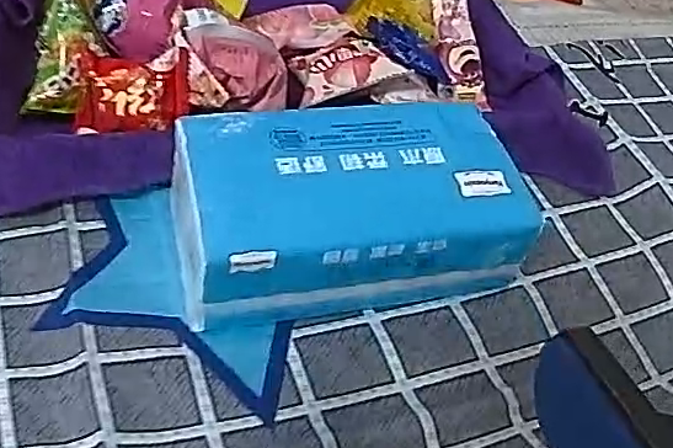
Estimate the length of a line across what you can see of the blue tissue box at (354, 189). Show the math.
True span ≈ 9.2 cm
Opposite edges: (347, 108), (366, 306)
Apparent span = sqrt((366 - 347)^2 + (306 - 108)^2) = 199 px
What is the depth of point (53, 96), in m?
0.403
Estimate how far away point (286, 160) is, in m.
0.326
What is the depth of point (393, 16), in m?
0.484
